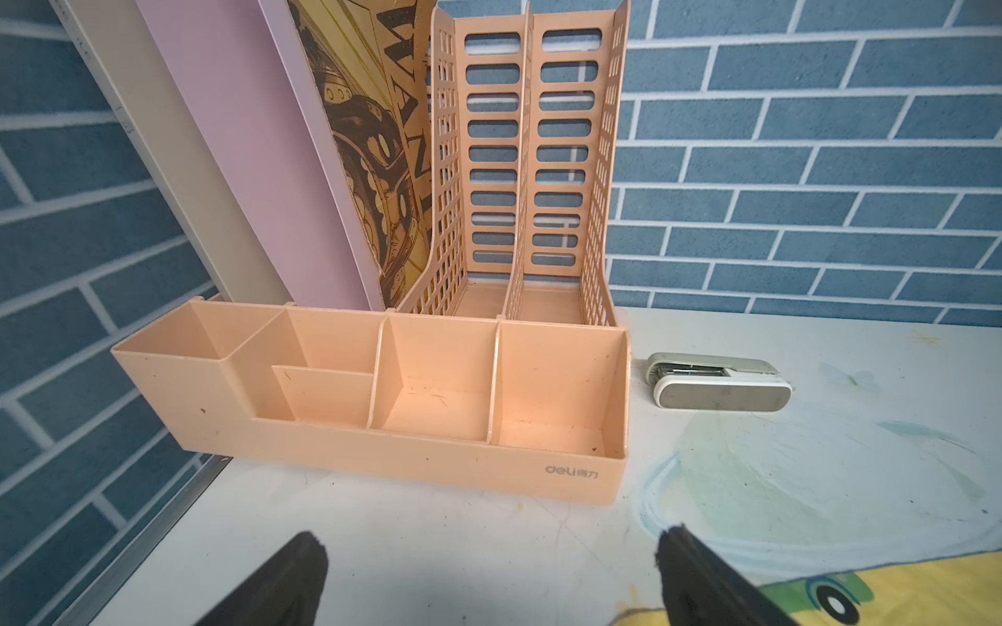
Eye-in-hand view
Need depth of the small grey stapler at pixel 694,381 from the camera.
0.293 m

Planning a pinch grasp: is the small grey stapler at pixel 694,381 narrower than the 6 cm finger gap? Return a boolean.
true

